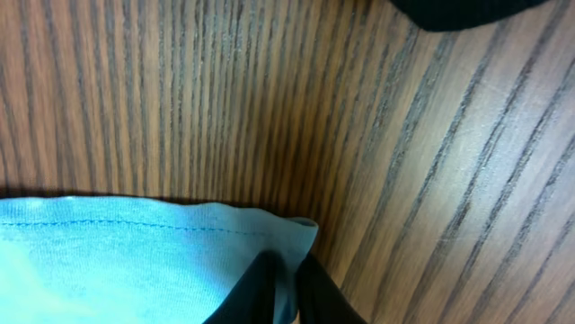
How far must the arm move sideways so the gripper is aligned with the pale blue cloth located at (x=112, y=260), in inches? left: 2.4 in
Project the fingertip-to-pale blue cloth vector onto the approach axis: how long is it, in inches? 0.3 in
